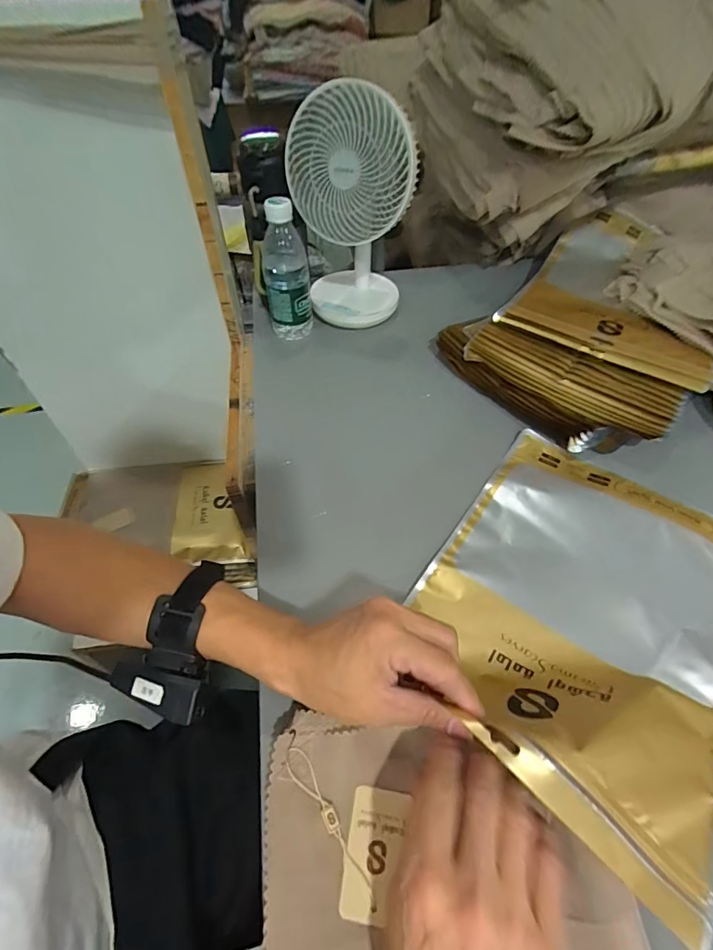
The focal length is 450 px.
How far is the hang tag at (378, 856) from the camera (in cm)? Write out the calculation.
Edge pixels: (384, 789), (356, 924)
Real size ~ 8.5 cm
Apparent size = sqrt((384 - 356)**2 + (924 - 789)**2) = 138 px
Distance from the camera = focal length * real size / apparent size = 450 * 8.5 / 138 = 27.7 cm
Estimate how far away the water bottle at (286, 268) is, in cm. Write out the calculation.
Edge pixels: (273, 196), (296, 339)
Real size ~ 19.5 cm
Apparent size = sqrt((296 - 273)**2 + (339 - 196)**2) = 145 px
Distance from the camera = focal length * real size / apparent size = 450 * 19.5 / 145 = 60.5 cm
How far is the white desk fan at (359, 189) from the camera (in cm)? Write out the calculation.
Edge pixels: (353, 77), (353, 330)
Real size ~ 33.9 cm
Apparent size = 330 - 77 = 253 px
Distance from the camera = focal length * real size / apparent size = 450 * 33.9 / 253 = 60.3 cm
